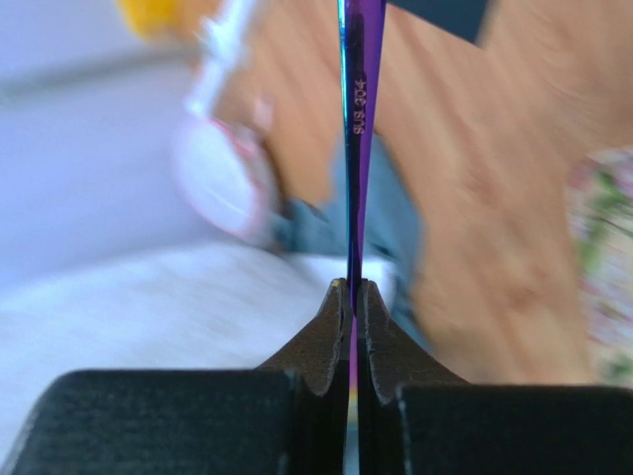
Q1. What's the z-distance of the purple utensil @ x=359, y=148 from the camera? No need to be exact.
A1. Its depth is about 11cm.

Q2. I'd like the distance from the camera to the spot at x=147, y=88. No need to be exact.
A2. The depth is 70cm.

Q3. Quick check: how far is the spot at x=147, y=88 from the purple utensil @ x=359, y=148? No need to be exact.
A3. It comes to 68cm.

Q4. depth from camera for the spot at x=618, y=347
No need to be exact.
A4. Around 24cm.

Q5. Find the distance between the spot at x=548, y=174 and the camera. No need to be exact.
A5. The camera is 25cm from the spot at x=548, y=174.

